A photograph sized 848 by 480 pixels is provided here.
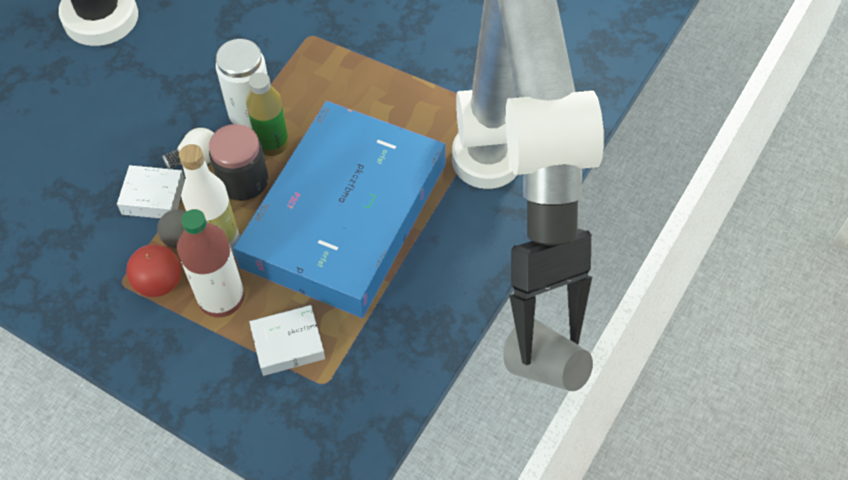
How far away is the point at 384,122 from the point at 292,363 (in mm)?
401

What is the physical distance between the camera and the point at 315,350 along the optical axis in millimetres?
1449

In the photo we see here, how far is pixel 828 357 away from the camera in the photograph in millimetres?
2240

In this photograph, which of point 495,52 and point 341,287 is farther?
point 341,287

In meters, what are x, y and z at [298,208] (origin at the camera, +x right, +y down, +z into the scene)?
(-0.181, -0.046, 1.532)

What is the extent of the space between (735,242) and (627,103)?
31.96 inches

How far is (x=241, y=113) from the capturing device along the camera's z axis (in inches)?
64.48

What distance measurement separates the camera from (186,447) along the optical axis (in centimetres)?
214.3

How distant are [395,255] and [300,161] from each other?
20.0cm

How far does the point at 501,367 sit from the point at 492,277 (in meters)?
0.728

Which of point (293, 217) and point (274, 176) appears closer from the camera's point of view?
point (293, 217)

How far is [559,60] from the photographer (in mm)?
1120

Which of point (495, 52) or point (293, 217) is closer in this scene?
point (495, 52)

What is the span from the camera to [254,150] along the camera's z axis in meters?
1.534

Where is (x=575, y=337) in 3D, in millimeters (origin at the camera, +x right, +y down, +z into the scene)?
(176, 113, 1230)

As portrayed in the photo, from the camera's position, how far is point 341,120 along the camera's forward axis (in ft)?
5.295

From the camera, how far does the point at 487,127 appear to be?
1.511 m

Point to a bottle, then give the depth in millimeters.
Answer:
(209, 265), 1383 millimeters
